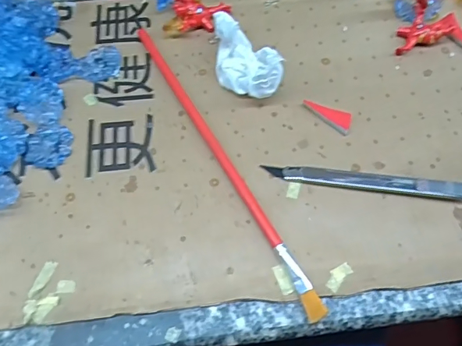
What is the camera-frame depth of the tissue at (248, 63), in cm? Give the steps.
Opposite edges: (213, 20), (283, 75)
Actual size across the view: about 6.7 cm
Apparent size = sqrt((283 - 213)^2 + (75 - 20)^2) = 89 px
Focal length: about 440 px
Depth = focal length * actual size / apparent size = 440 * 6.7 / 89 = 33.1 cm
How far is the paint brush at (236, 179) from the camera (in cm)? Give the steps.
Opposite edges: (145, 33), (319, 320)
Actual size across the view: about 24.0 cm
Apparent size = sqrt((319 - 145)^2 + (320 - 33)^2) = 336 px
Depth = focal length * actual size / apparent size = 440 * 24.0 / 336 = 31.4 cm
